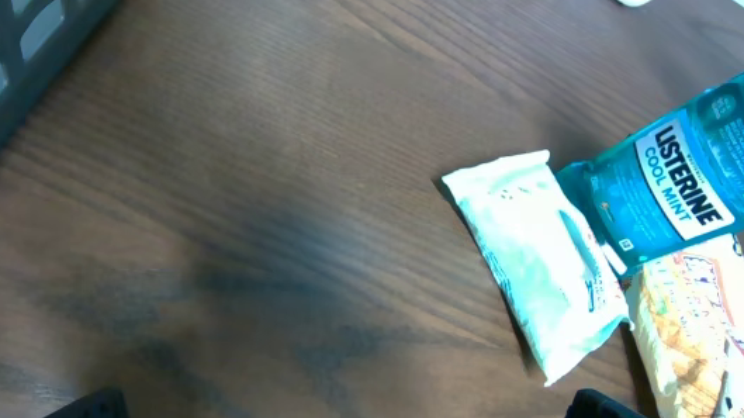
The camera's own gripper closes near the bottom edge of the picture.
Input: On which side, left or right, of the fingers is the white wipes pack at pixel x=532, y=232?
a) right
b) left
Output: a)
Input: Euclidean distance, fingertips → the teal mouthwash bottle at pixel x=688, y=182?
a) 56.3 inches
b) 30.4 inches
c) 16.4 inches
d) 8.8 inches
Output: d)
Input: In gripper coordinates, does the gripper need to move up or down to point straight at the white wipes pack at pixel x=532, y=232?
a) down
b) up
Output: a)
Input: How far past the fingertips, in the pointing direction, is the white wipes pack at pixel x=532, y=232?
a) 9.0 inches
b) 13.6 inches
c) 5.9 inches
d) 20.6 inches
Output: c)
